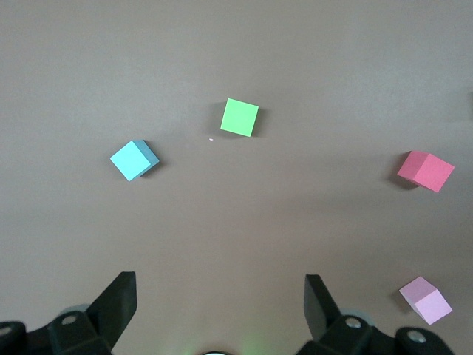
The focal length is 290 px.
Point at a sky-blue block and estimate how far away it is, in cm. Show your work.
Pixel: (134, 160)
Edges: (120, 171), (149, 147)
Apparent size = √((149 - 120)² + (171 - 147)²) = 38 px
True size ≈ 7.9 cm
Depth = focal length × true size / apparent size = 290 × 7.9 / 38 = 60.3 cm
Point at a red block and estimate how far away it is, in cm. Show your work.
Pixel: (425, 170)
Edges: (418, 185), (433, 155)
Apparent size = √((433 - 418)² + (185 - 155)²) = 34 px
True size ≈ 6.5 cm
Depth = focal length × true size / apparent size = 290 × 6.5 / 34 = 55.4 cm
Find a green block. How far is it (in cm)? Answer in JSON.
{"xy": [239, 117], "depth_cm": 55.1}
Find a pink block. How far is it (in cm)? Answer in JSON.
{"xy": [426, 300], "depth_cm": 61.1}
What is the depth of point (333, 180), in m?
0.632
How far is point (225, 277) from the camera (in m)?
0.673
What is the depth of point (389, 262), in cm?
66.4
